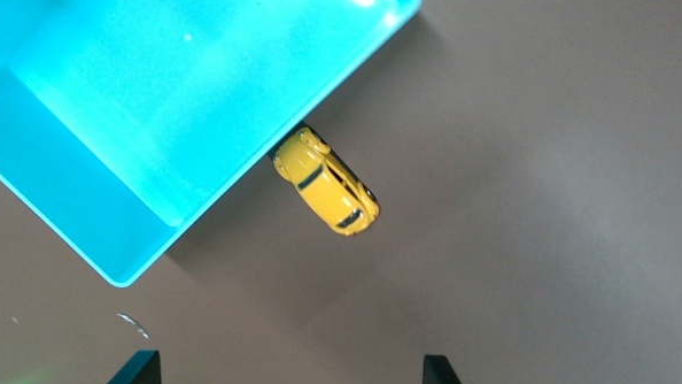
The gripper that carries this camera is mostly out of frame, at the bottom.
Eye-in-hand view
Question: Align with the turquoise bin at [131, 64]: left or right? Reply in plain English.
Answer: Left, as far as I can tell.

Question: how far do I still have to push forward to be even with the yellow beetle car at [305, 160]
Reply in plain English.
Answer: About 22.8 cm, forward only.

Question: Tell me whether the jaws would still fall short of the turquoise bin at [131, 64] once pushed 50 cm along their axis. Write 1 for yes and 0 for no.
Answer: 0

